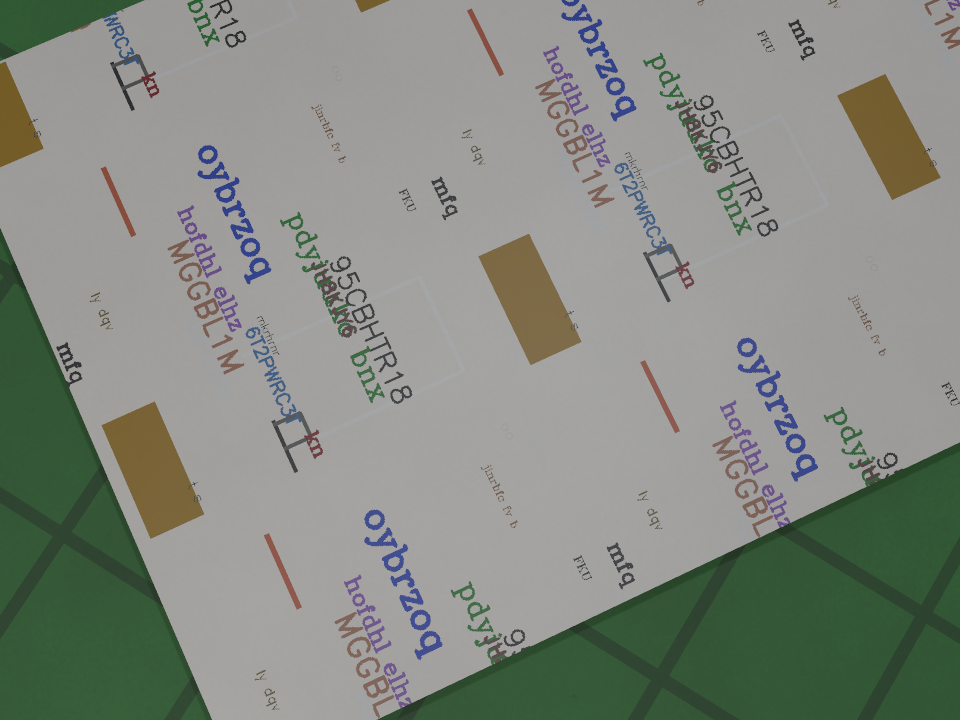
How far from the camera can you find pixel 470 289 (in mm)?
359

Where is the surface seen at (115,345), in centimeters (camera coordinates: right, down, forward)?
(-7.6, -0.3, 35.5)

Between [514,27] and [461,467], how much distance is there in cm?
9.7

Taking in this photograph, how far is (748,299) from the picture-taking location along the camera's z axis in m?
0.360

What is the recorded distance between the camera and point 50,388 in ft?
1.195

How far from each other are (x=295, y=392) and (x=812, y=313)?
4.33 inches

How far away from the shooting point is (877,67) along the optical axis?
0.371 metres

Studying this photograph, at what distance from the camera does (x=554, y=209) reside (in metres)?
0.363

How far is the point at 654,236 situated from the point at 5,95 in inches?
5.59

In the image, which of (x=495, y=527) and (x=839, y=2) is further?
(x=839, y=2)

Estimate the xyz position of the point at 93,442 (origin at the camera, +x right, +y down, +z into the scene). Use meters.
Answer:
(-0.080, 0.017, 0.351)

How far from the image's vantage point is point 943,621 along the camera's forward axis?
1.180 feet

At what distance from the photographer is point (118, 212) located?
0.361 meters

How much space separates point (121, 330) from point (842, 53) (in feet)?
0.545

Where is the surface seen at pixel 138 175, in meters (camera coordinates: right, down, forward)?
(-0.073, -0.039, 0.362)

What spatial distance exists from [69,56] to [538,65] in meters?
0.101

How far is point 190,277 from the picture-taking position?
0.358 metres

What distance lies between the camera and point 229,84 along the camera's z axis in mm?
366

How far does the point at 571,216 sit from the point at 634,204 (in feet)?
0.045
